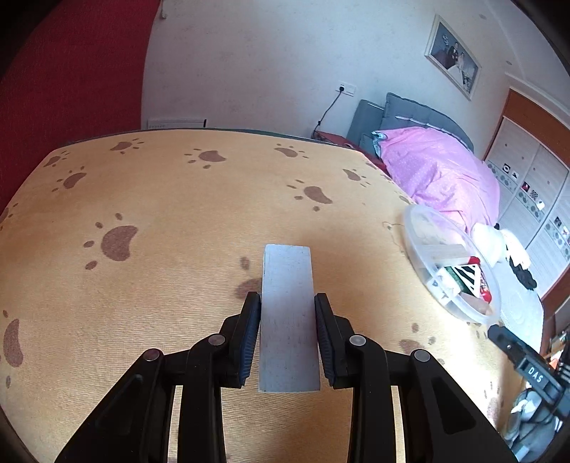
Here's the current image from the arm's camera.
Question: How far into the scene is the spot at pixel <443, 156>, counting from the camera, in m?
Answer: 1.037 metres

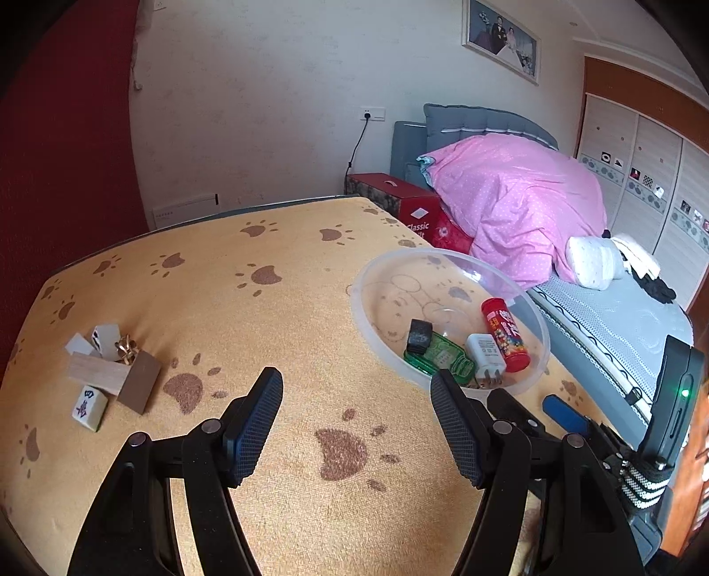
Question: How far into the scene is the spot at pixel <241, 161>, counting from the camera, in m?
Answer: 1.266 metres

